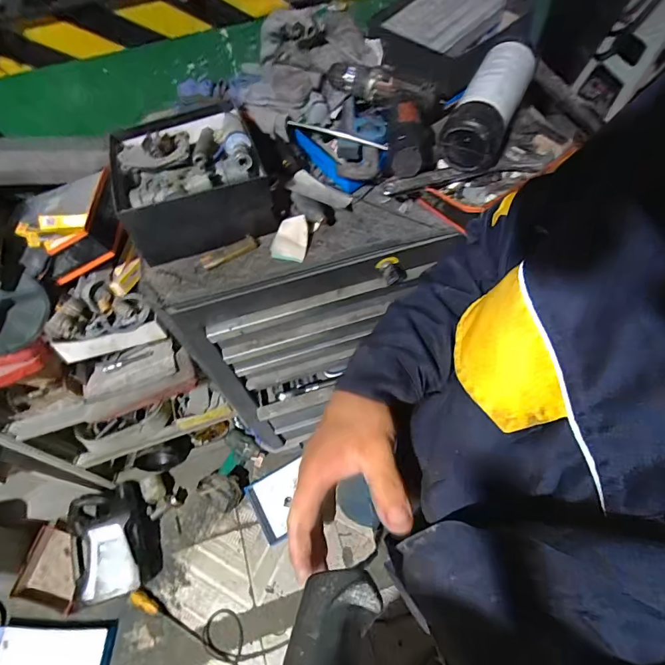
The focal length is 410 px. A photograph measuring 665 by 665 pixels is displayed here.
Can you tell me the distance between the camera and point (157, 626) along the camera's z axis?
1.250m

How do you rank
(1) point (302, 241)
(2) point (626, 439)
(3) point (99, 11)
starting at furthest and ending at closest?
(3) point (99, 11) → (1) point (302, 241) → (2) point (626, 439)

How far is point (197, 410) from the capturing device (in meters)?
1.196

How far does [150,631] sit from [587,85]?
3.048m

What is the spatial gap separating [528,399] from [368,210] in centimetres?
48.4

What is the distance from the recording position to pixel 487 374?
0.807ft

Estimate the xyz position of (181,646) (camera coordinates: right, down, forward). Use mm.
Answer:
(-452, 942, 1228)

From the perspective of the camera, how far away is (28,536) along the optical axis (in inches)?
52.91

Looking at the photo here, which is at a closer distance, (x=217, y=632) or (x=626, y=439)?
(x=626, y=439)

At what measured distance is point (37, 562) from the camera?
1.343 meters

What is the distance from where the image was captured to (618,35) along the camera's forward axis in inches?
72.84

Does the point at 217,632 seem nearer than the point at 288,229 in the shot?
No

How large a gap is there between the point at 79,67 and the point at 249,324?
22.41 inches

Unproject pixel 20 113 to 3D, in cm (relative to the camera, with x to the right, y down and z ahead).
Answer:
(-58.8, -41.3, 77.0)

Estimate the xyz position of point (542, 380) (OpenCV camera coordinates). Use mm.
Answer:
(116, 27, 227)

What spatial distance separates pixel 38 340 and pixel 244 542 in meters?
0.993

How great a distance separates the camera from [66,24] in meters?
0.679

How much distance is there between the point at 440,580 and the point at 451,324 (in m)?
0.205

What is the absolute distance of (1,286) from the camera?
2.258 ft

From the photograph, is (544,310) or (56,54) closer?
(544,310)

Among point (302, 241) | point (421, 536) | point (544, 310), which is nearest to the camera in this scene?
point (544, 310)

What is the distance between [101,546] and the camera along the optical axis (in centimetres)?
127.6

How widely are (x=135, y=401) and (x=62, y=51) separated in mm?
674
